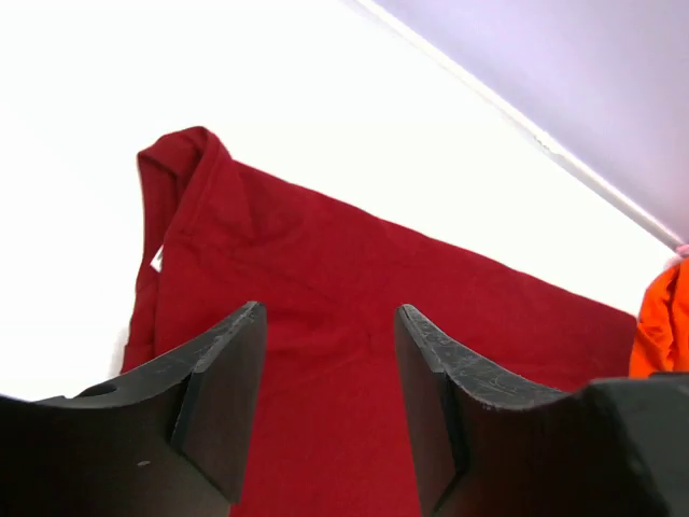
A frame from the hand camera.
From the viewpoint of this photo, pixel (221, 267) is 36 cm away.
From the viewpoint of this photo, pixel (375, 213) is 44 cm away.
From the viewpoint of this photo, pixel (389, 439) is 41 cm away.
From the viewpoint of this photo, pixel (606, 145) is 56 cm away.
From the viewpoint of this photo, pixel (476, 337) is 47 cm away.
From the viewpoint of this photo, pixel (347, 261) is 42 cm away.
